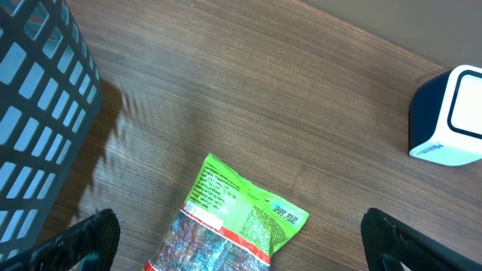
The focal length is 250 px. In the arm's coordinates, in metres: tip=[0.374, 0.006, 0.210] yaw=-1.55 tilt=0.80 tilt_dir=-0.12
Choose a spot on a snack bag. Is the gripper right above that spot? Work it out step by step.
Snack bag: pixel (236, 222)
Spot straight below the gripper: (215, 221)
Error right in the picture ≈ 0.024 m
Error up in the picture ≈ -0.001 m
Picture right, in the arm's axes = (cos(yaw), sin(yaw)) = (cos(-1.55), sin(-1.55)) = (0.021, -1.000)
Picture up, in the arm's axes = (-sin(yaw), cos(yaw)) = (1.000, 0.021)
Move = error right × picture right + error up × picture up = 0.024 × (0.021, -1.000) + (-0.001) × (1.000, 0.021) = (0.000, -0.024) m
Goal = tip + move = (0.374, 0.006) + (0.000, -0.024) = (0.374, -0.018) m
Length of the move = √(0.000² + (-0.024)²) = 0.024 m
Lined up (within 0.02 m)? 0.024 ≥ 0.02, so no
